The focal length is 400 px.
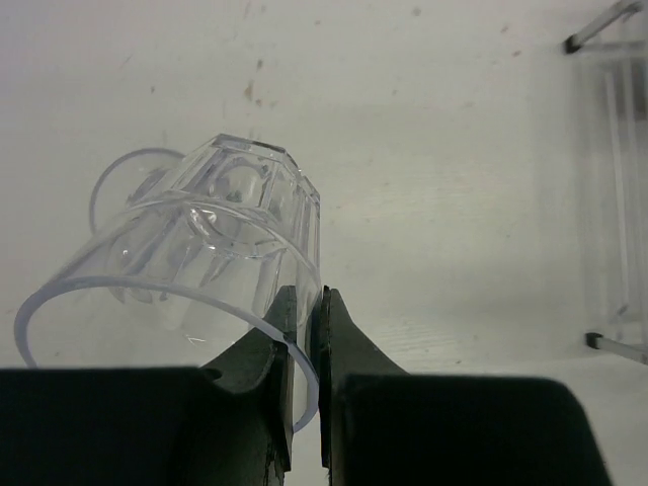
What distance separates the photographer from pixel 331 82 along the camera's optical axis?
0.388 m

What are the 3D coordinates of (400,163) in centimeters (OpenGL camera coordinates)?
(6.9, 8.1, -38.9)

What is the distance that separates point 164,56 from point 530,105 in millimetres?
366

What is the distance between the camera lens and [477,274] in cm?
39.1

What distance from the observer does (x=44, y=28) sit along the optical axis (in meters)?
0.383

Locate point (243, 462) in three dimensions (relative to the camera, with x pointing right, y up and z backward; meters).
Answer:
(-0.014, -0.034, -0.062)

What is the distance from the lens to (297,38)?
15.27 inches

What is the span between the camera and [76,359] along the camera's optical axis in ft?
1.114

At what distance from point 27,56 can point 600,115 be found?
0.571 m

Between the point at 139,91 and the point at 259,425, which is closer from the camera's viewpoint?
the point at 259,425

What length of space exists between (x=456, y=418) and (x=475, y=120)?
0.407m

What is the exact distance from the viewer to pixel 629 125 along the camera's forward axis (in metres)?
0.392

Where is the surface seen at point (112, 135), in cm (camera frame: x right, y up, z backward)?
(-21.4, 10.9, -38.5)

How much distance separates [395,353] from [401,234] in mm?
118

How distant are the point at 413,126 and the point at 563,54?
0.554 feet

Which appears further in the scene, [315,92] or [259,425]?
[315,92]

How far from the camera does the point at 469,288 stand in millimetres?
391

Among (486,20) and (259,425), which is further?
(486,20)

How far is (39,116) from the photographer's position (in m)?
0.383

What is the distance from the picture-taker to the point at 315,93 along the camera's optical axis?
388 mm

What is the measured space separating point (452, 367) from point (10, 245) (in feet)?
1.480
